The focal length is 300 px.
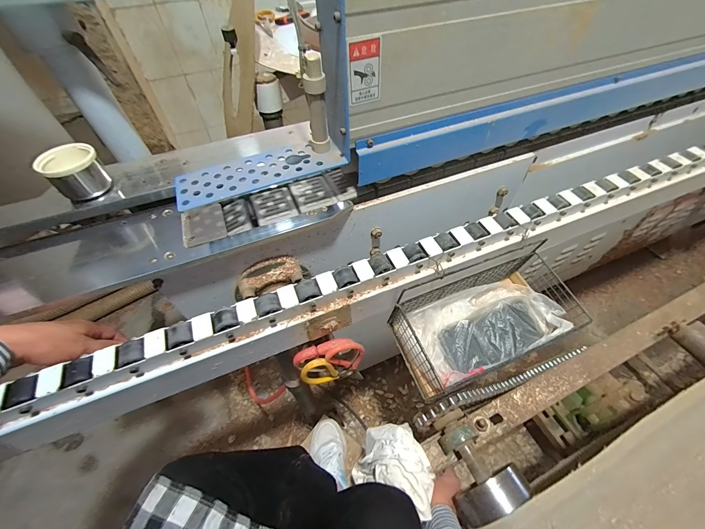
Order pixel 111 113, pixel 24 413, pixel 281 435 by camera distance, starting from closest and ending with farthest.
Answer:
pixel 24 413, pixel 111 113, pixel 281 435

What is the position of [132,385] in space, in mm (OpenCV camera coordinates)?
(-242, 133, 329)

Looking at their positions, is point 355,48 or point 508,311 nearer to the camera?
point 355,48

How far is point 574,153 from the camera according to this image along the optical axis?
0.607 metres

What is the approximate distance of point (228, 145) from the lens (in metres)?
0.527

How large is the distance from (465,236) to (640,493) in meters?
0.422

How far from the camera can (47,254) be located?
0.443 meters

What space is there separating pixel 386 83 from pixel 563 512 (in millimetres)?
592

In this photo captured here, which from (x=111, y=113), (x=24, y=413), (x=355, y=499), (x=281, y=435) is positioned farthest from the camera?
(x=281, y=435)

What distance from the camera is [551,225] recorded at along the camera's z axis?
461 millimetres

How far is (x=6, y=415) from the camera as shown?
297 mm

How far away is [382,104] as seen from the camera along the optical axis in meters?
0.370

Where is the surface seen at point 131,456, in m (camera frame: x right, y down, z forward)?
(-0.783, 0.680, 1.055)

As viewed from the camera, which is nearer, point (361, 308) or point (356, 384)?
point (361, 308)

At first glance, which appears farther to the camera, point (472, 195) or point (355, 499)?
point (472, 195)

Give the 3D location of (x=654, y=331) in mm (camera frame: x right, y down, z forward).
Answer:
(638, 142, 631)

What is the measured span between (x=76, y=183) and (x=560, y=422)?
125.8 centimetres

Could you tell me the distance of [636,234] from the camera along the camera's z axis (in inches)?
46.98

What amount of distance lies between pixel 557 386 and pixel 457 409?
0.227 metres

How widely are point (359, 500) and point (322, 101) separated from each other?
57.1 centimetres

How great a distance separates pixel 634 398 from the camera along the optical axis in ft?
2.387

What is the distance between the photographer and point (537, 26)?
38.3 cm

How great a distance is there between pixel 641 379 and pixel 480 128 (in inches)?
53.09
